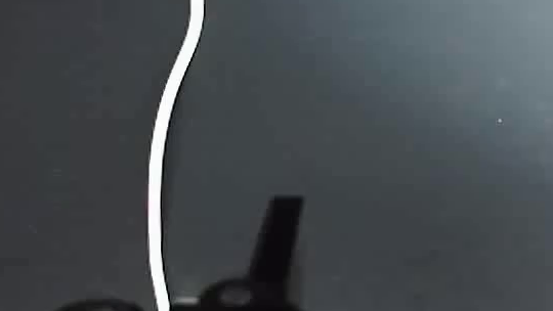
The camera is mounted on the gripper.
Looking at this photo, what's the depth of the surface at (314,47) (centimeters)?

~56.7 cm

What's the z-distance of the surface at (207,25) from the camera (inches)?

~23.1 in

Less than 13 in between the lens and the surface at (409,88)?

no

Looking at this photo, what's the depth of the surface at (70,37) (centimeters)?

~62.3 cm

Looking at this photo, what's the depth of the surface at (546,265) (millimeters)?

~561 mm

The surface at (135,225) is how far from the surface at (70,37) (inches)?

~6.4 in

